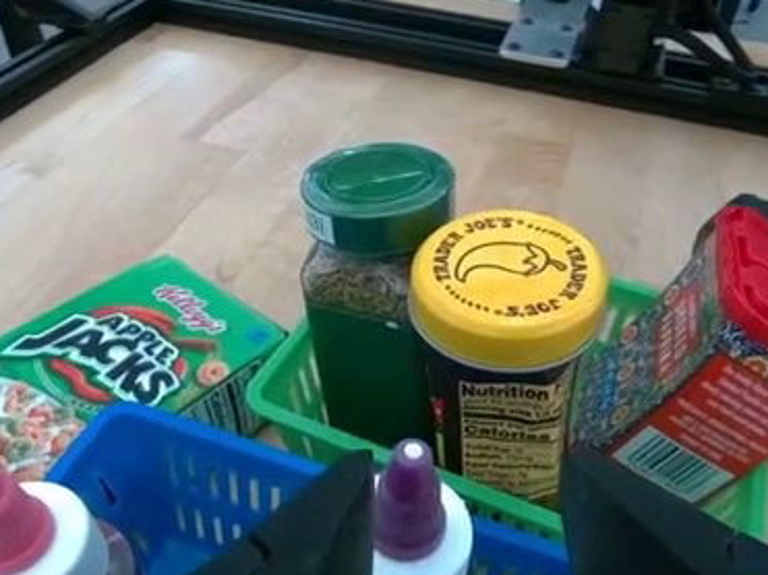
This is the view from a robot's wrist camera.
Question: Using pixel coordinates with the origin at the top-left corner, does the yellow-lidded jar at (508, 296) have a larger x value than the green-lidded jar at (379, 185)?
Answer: yes

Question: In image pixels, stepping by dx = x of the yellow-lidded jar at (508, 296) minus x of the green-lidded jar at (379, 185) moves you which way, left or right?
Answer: right

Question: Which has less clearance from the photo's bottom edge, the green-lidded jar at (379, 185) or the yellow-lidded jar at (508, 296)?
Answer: the yellow-lidded jar

